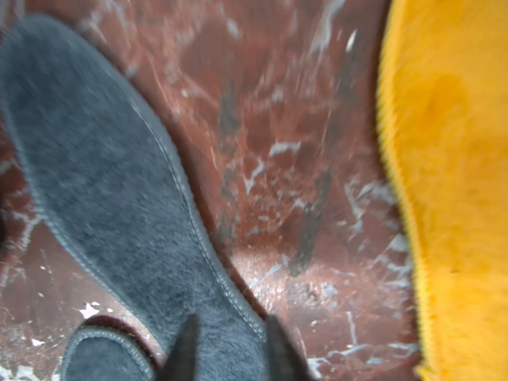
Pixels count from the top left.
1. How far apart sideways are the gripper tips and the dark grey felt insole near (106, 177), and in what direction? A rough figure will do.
6 cm left.
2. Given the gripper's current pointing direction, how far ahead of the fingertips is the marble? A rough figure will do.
5 cm.
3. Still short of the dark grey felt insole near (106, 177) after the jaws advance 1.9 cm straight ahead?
Yes.
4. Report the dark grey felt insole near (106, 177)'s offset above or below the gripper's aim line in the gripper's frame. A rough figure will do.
4 cm up.
